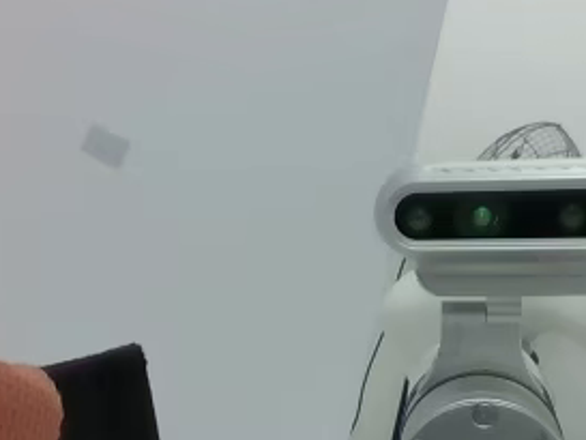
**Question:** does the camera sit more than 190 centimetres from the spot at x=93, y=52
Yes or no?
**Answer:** no

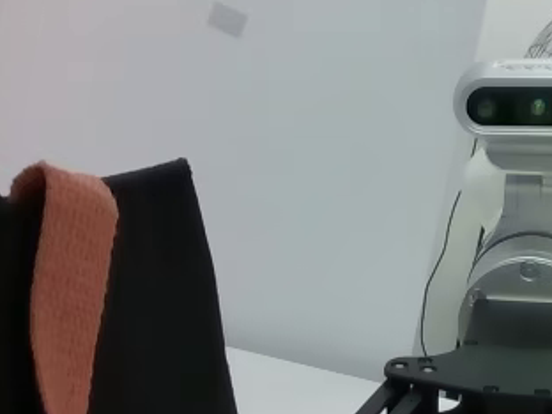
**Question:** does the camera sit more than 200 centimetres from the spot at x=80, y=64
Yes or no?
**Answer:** no

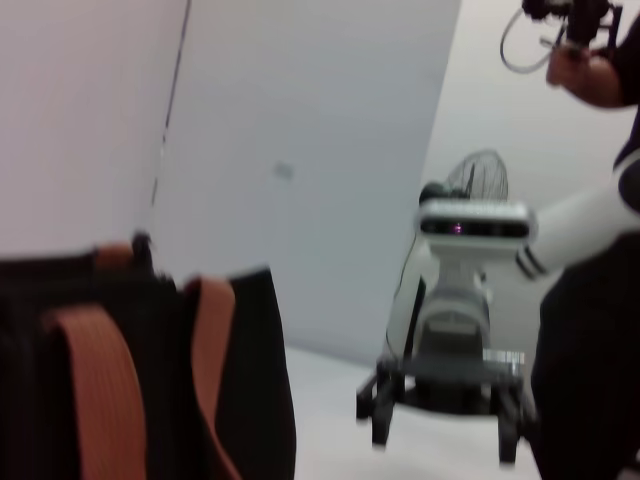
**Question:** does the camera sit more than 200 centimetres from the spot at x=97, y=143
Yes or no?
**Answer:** no

